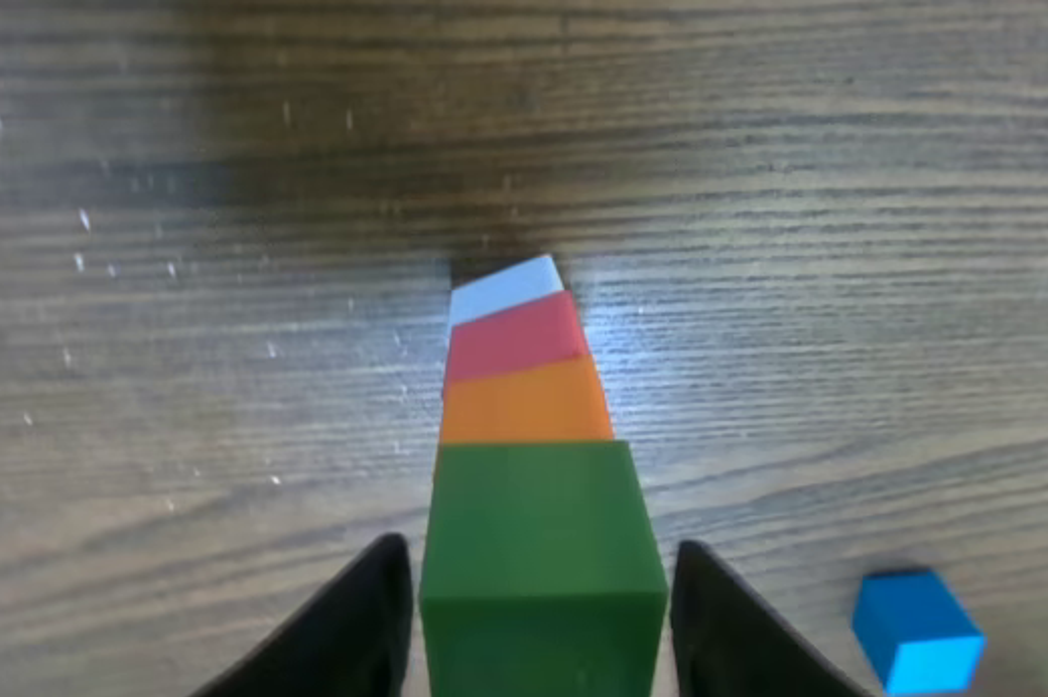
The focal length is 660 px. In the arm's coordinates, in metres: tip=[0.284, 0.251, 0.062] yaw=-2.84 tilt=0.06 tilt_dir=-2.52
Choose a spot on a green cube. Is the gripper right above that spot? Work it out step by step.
Green cube: pixel (541, 522)
Going straight down, the gripper lands at: (539, 572)
Offset right in the image: about -0.001 m
Offset up in the image: about 0.021 m
Image right, in the arm's axes = (cos(yaw), sin(yaw)) = (cos(-2.84), sin(-2.84)) = (-0.955, -0.297)
Image up, in the arm's axes = (-sin(yaw), cos(yaw)) = (0.297, -0.955)
Move = offset right * image right + offset up * image up = -0.001 * (-0.955, -0.297) + 0.021 * (0.297, -0.955) = (0.007, -0.020) m
Goal = tip + move = (0.284, 0.251) + (0.007, -0.020) = (0.291, 0.231) m
Length of the move = sqrt(0.007^2 + (-0.020)^2) = 0.021 m
Lined up (within 0.02 m)? 0.021 >= 0.02, so no
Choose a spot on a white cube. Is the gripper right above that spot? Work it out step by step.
White cube: pixel (504, 287)
Going straight down, the gripper lands at: (539, 572)
Offset right in the image: about -0.005 m
Offset up in the image: about 0.021 m
Image right, in the arm's axes = (cos(yaw), sin(yaw)) = (cos(-2.84), sin(-2.84)) = (-0.955, -0.297)
Image up, in the arm's axes = (-sin(yaw), cos(yaw)) = (0.297, -0.955)
Move = offset right * image right + offset up * image up = -0.005 * (-0.955, -0.297) + 0.021 * (0.297, -0.955) = (0.011, -0.019) m
Goal = tip + move = (0.284, 0.251) + (0.011, -0.019) = (0.295, 0.232) m
Length of the move = sqrt(0.011^2 + (-0.019)^2) = 0.022 m
Lined up (within 0.02 m)? 0.022 >= 0.02, so no
